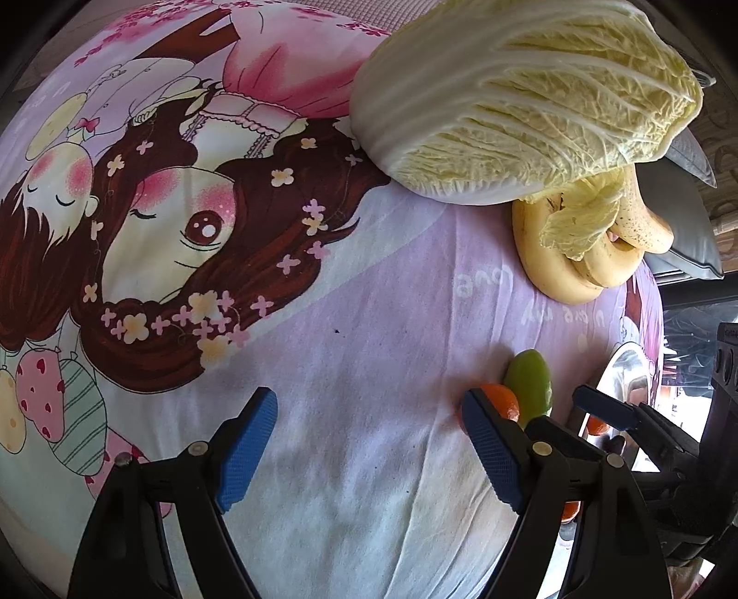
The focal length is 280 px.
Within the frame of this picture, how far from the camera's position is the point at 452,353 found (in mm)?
181

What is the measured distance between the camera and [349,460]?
154 mm

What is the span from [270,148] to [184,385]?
15.0 centimetres

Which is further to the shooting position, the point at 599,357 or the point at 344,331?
the point at 599,357

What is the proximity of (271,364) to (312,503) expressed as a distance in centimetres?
9.0

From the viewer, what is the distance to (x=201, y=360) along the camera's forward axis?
0.13 metres

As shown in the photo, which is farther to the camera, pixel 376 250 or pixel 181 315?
pixel 376 250

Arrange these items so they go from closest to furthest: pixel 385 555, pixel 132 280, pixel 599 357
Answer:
1. pixel 132 280
2. pixel 385 555
3. pixel 599 357

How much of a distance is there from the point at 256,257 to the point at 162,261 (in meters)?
0.06

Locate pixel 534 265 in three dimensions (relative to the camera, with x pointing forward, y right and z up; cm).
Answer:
(19.9, 13.5, 4.2)

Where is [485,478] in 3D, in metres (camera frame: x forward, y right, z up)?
(0.185, 0.094, -0.129)

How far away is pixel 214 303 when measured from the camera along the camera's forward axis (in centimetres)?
13.8

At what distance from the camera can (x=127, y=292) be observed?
11.7 centimetres

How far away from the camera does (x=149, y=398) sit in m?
0.12

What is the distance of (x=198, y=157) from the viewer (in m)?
0.13

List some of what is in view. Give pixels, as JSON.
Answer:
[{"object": "cabbage", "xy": [521, 97]}, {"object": "grey cushion", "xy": [687, 221]}, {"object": "bananas", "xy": [568, 272]}]

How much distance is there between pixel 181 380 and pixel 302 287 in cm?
8.8

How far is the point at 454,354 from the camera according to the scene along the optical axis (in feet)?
0.60
